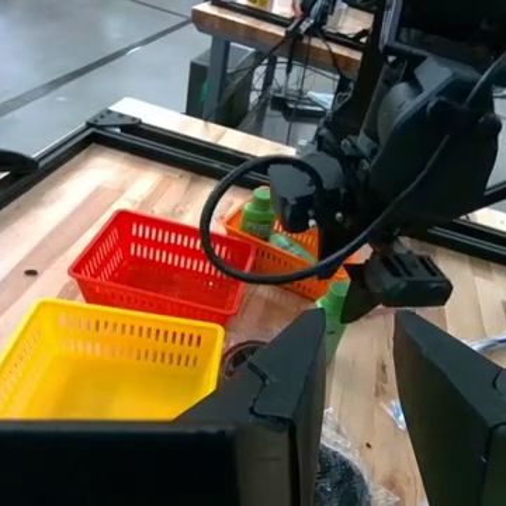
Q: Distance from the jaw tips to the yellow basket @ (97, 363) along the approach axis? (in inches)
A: Around 9.5 inches forward.
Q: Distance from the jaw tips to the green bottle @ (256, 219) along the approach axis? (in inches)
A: Around 15.6 inches forward.
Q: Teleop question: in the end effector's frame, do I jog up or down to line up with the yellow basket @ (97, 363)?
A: The gripper should go down.
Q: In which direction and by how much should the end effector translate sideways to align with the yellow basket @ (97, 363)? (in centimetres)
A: Something like 20.2 centimetres to the left.
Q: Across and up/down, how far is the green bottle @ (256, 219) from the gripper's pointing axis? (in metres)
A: Go 0.080 metres to the left and 0.078 metres down.
